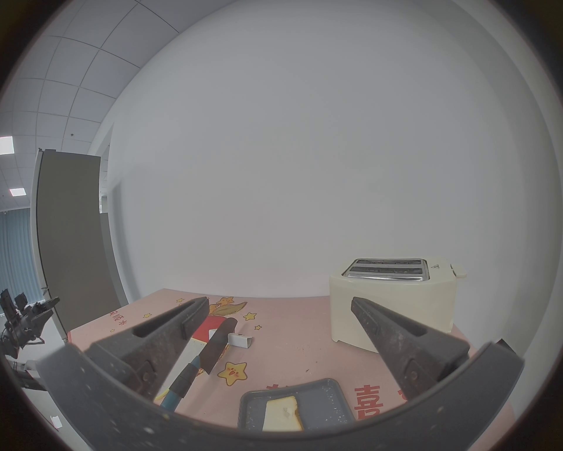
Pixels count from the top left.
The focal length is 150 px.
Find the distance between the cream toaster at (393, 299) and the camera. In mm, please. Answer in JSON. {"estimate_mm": 186}
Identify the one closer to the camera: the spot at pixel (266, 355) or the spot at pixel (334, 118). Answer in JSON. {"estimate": "spot at pixel (266, 355)"}
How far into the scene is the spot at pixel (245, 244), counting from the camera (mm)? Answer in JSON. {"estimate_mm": 542}
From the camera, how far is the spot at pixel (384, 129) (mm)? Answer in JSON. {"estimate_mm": 376}
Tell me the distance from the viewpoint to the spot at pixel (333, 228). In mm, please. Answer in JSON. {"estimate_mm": 452}
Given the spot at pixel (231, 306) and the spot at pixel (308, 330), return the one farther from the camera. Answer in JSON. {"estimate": "spot at pixel (231, 306)"}
